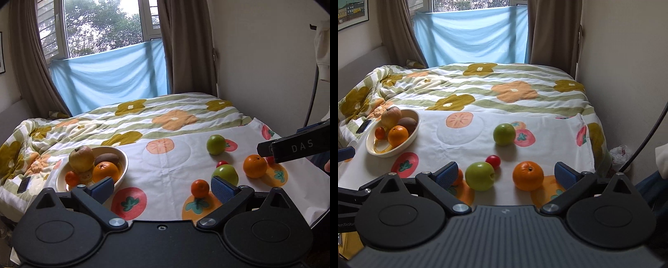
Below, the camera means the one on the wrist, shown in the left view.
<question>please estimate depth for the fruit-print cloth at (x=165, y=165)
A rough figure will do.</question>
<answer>Looks like 0.38m.</answer>
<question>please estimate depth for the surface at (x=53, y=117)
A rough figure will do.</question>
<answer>Looks like 1.42m.</answer>
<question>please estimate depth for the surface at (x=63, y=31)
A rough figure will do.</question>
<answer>Looks like 1.08m.</answer>
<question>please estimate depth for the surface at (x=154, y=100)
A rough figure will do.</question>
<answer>Looks like 1.28m.</answer>
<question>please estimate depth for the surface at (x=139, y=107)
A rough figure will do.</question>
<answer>Looks like 1.23m.</answer>
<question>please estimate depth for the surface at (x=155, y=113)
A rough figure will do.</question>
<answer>Looks like 1.11m.</answer>
